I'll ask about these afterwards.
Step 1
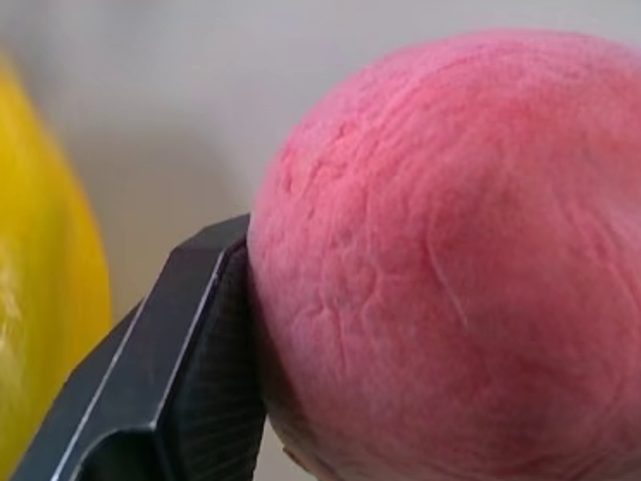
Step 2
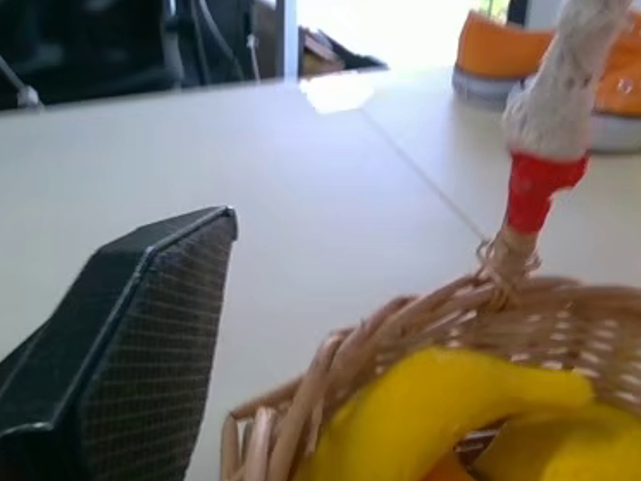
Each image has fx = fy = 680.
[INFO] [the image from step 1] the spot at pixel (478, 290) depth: 0.06 m.
